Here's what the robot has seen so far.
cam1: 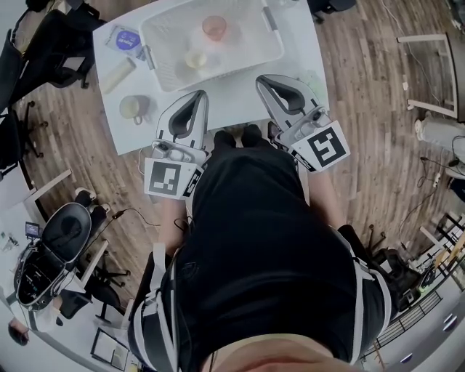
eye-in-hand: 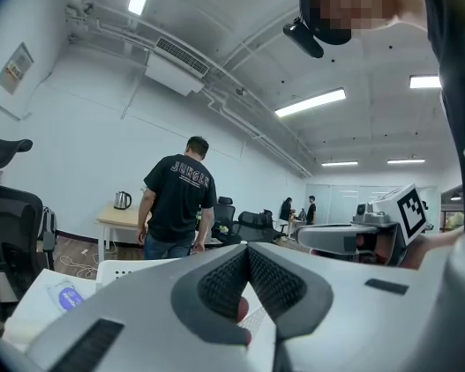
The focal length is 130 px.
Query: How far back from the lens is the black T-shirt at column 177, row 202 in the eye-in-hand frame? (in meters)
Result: about 0.92m
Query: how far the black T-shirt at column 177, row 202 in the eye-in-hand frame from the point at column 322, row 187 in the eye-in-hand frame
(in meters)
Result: about 5.79m
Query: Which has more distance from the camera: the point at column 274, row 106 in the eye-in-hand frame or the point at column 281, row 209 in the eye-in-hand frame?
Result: the point at column 281, row 209 in the eye-in-hand frame
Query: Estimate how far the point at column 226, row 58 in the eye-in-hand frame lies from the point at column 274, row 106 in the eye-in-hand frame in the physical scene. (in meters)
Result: about 1.85m
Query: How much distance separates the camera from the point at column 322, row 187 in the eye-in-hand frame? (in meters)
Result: about 4.92m
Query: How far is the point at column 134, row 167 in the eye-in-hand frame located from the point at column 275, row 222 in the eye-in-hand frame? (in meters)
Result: about 3.91m
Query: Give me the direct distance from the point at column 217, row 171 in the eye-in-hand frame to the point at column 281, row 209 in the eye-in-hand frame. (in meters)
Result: about 2.93m
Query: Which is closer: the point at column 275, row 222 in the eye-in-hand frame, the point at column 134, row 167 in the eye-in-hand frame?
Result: the point at column 134, row 167 in the eye-in-hand frame
